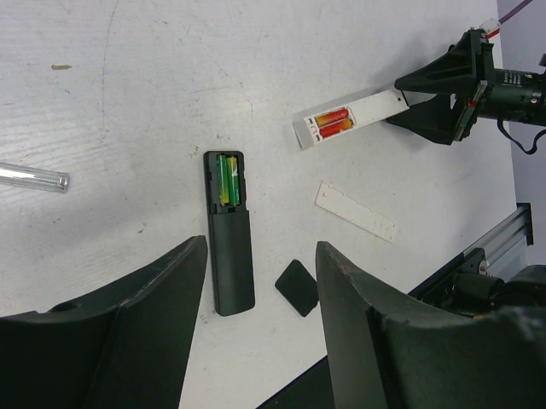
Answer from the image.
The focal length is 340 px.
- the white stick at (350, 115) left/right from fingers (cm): right by 8.8
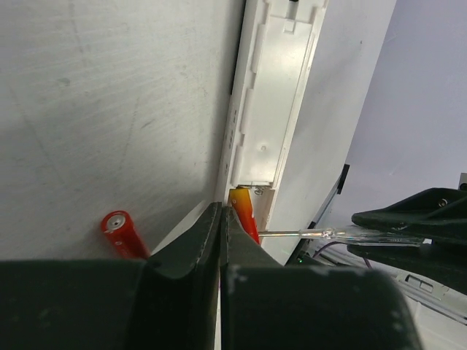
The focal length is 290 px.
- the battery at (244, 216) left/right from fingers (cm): right by 1.2
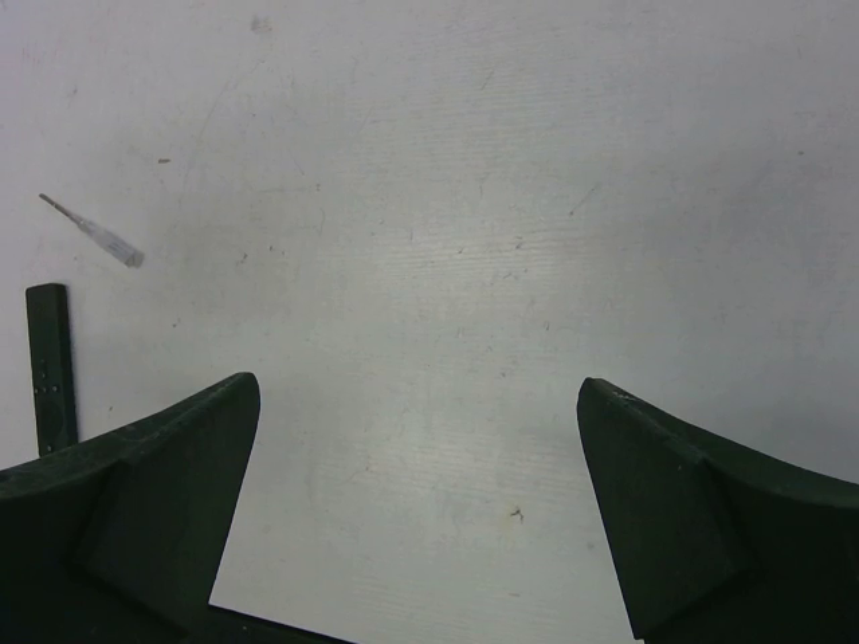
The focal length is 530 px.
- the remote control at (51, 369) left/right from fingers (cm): left by 31.7
